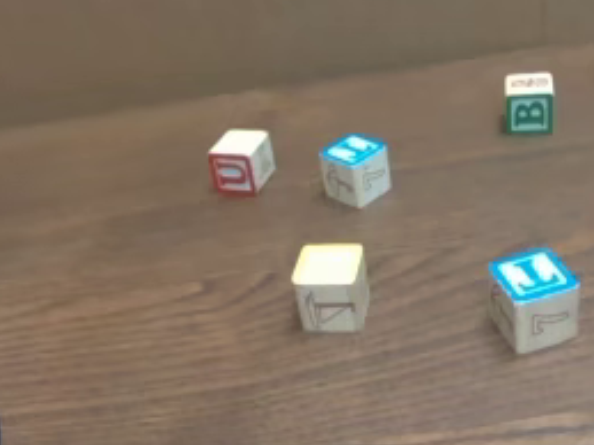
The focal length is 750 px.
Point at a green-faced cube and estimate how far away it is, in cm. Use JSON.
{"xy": [528, 86], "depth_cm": 47.3}
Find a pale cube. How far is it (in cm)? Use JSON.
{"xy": [331, 274], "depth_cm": 34.0}
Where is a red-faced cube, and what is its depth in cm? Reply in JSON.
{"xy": [244, 166], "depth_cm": 45.9}
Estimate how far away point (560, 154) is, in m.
0.451
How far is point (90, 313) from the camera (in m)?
0.391
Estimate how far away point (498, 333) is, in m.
0.332
